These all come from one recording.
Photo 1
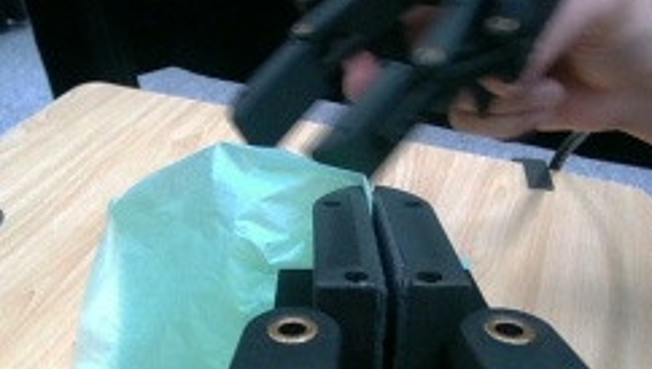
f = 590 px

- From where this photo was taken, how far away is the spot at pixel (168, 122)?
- The depth is 593 mm.
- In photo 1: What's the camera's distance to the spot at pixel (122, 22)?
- Roughly 1432 mm.
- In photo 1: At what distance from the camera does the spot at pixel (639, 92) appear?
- About 269 mm.
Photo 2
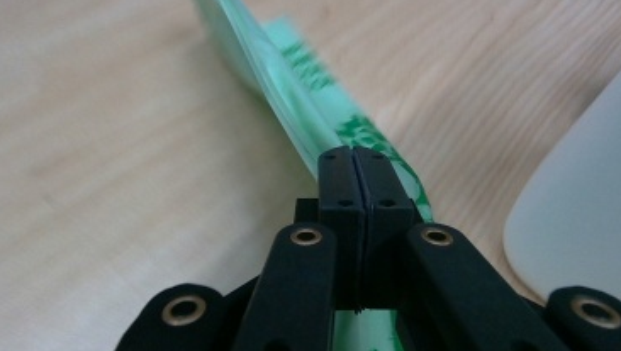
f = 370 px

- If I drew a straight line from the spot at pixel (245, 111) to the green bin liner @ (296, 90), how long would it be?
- They're about 46 mm apart.
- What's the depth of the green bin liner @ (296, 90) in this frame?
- Its depth is about 174 mm.
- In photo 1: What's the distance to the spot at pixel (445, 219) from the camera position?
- It's about 468 mm away.
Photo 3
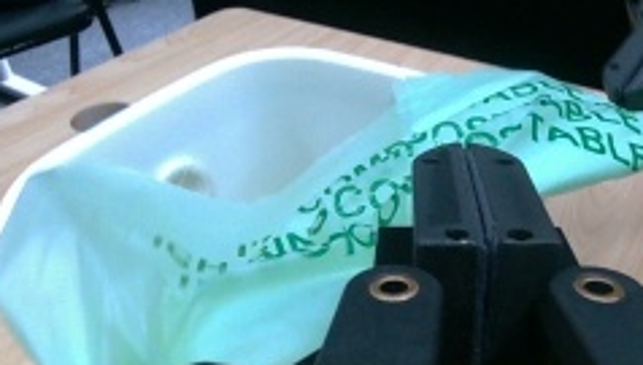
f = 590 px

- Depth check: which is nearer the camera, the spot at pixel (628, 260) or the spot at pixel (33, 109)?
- Should be the spot at pixel (628, 260).
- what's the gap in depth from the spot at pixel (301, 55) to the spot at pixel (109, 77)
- 355 mm farther.
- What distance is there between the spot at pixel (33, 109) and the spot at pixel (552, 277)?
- I get 534 mm.
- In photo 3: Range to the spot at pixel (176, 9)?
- I'd say 2345 mm.
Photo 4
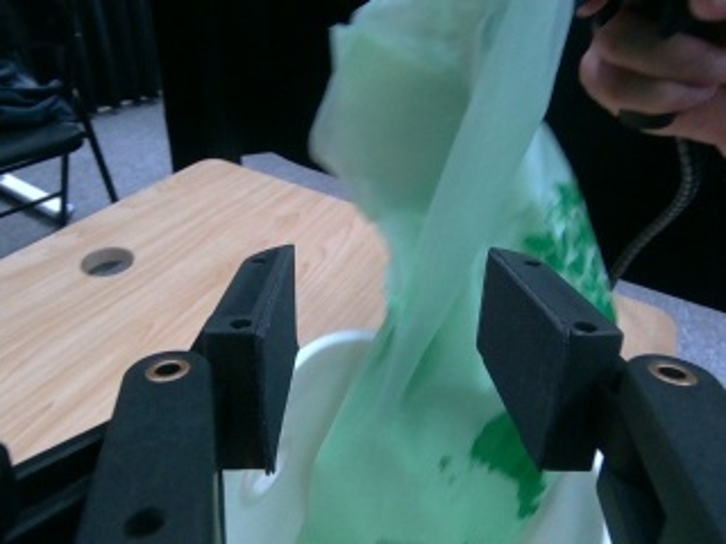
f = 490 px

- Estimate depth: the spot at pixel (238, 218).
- Approximately 562 mm.
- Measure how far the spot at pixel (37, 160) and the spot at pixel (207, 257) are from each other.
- They're about 829 mm apart.
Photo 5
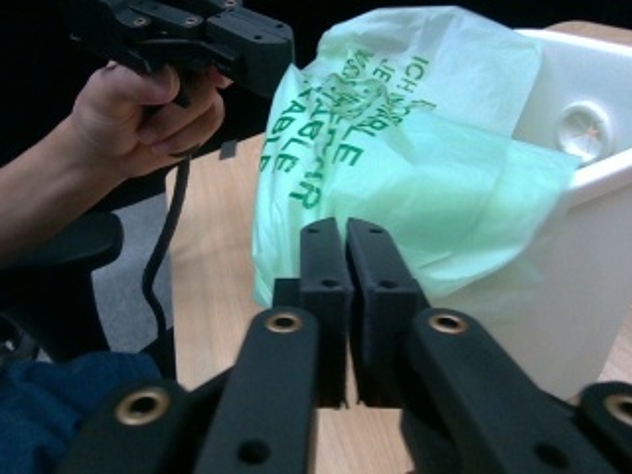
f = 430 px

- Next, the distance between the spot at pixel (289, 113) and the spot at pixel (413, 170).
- It's about 60 mm.
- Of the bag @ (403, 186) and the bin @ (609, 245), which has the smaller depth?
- Should be the bag.
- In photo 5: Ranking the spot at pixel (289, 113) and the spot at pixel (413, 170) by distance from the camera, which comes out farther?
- The spot at pixel (289, 113) is the more distant one.
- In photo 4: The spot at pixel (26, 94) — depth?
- Roughly 1069 mm from the viewpoint.
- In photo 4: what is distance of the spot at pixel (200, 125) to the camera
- It's roughly 1428 mm from the lens.
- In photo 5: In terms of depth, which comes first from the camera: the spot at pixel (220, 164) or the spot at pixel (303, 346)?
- The spot at pixel (303, 346), I think.
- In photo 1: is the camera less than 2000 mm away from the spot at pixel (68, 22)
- yes
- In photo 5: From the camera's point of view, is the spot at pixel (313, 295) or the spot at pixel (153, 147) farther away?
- I'd go with the spot at pixel (153, 147).
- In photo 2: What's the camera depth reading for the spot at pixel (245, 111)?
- That's 208 mm.
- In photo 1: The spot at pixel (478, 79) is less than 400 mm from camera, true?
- yes
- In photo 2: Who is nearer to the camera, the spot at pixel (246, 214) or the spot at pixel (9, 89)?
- The nearer one is the spot at pixel (246, 214).
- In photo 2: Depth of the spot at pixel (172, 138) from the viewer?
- The depth is 194 mm.
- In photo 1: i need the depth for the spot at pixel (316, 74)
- About 217 mm from the camera.
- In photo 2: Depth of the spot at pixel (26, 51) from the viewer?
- 223 mm or so.
